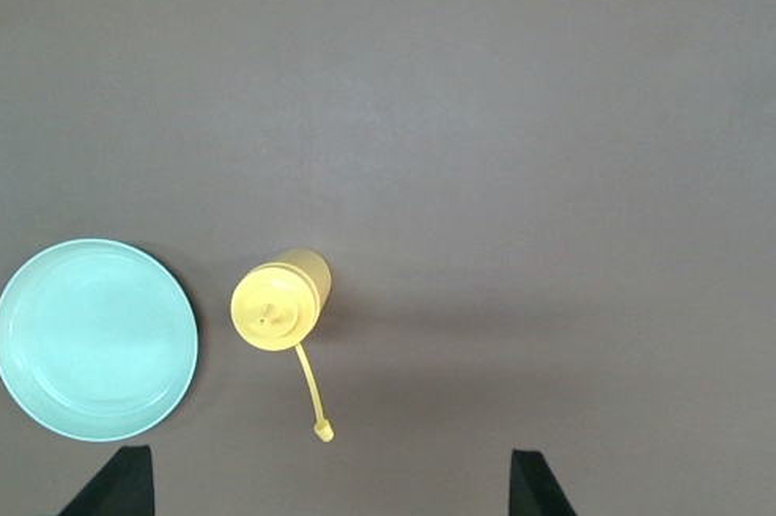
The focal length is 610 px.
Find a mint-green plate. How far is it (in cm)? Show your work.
Location: (95, 334)
Edge pixels: (95, 239), (95, 441)
Apparent size = 441 - 239 = 202 px
Real size: about 19.7 cm
Depth = focal length * real size / apparent size = 610 * 19.7 / 202 = 59.5 cm
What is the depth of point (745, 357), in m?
0.608
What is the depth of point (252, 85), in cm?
59.1
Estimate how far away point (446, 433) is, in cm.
61.4
